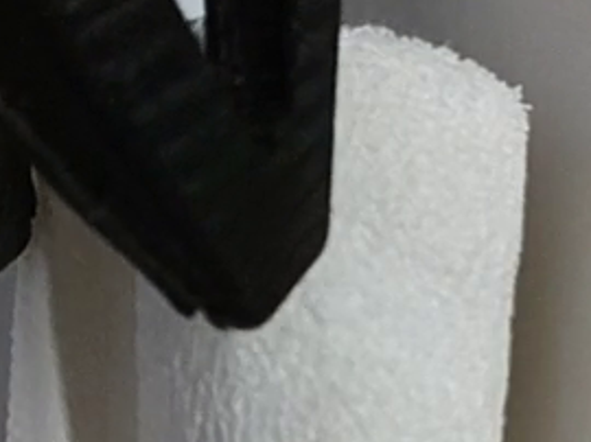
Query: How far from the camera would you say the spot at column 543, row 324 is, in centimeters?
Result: 11.8
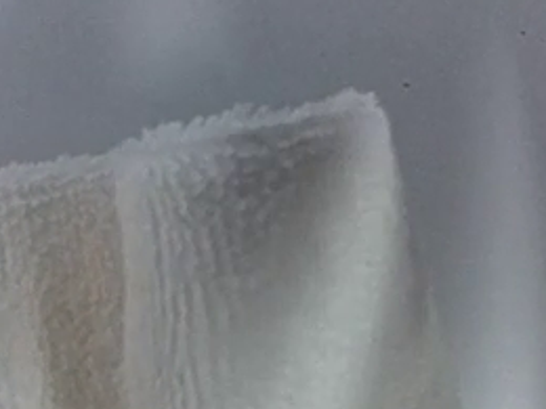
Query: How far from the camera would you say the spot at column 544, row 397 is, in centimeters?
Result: 13.2
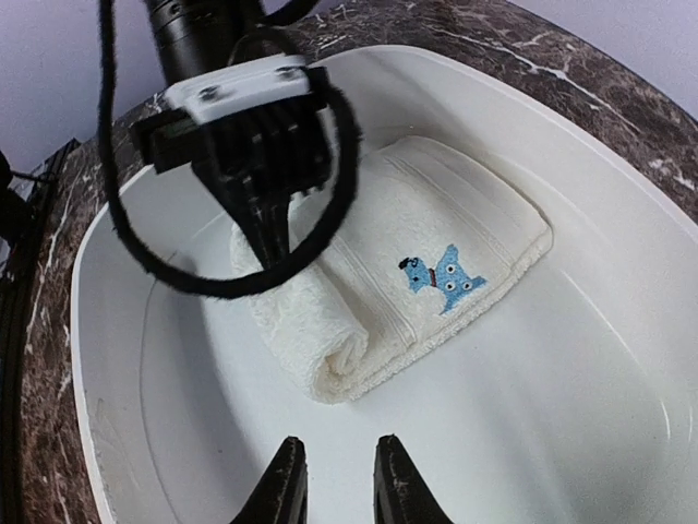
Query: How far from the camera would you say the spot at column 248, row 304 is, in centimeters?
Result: 24.6
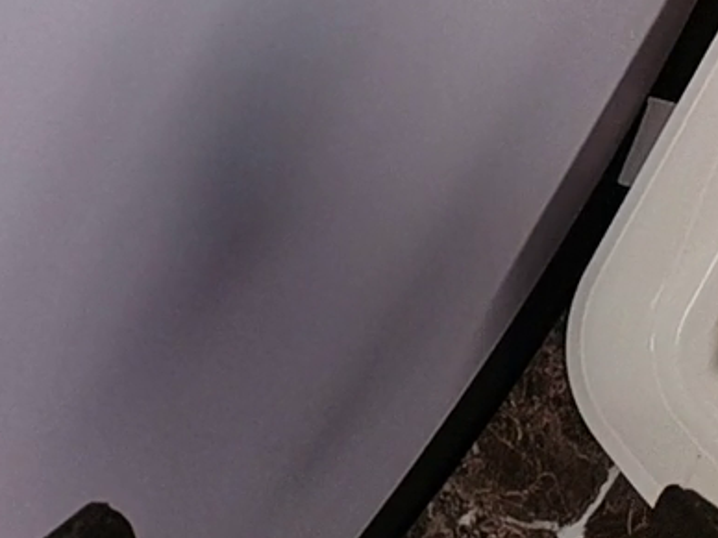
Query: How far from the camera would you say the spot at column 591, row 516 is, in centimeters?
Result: 30.8
